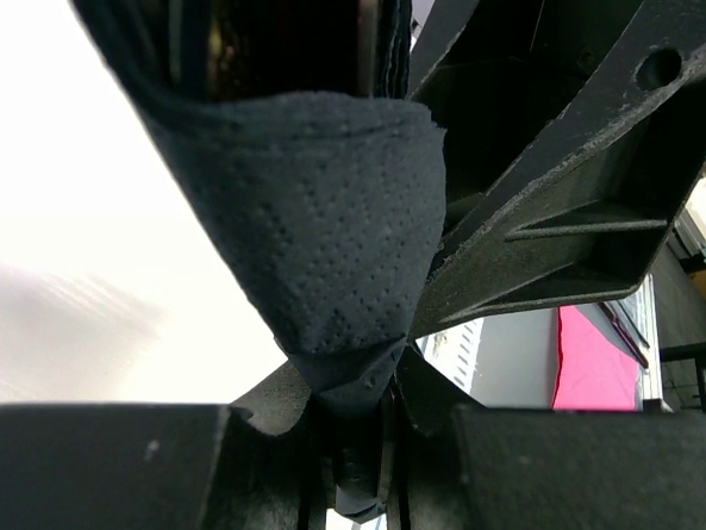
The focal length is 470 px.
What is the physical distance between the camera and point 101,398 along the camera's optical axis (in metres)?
0.236

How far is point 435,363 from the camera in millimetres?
403

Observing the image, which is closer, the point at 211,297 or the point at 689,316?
the point at 211,297

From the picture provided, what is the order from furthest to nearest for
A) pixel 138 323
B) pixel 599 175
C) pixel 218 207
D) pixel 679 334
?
pixel 679 334 > pixel 138 323 > pixel 599 175 > pixel 218 207

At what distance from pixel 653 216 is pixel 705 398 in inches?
179.40

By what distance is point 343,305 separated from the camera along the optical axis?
6.6 cm

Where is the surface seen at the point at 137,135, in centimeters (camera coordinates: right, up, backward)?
(-13.2, 8.0, -28.9)

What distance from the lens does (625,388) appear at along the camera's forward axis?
64.2 cm

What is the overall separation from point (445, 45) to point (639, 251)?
0.080m

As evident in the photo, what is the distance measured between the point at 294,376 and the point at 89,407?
0.061m

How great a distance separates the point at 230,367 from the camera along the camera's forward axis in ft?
0.935

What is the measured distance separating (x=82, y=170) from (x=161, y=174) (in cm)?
4.4

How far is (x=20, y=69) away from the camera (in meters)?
0.256

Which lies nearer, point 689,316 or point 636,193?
point 636,193

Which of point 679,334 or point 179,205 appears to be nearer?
point 179,205

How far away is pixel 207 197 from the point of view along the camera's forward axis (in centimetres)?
5.2

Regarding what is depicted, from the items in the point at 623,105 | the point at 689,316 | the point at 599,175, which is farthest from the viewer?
the point at 689,316

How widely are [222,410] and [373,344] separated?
41mm

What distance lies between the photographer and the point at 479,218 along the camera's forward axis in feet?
0.349

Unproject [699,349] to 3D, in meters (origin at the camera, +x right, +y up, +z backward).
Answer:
(2.397, -0.585, -3.131)

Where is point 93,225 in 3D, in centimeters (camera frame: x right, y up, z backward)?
(-14.2, 2.1, -25.7)

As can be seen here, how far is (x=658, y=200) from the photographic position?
0.405 ft

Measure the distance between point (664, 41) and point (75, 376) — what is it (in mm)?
264
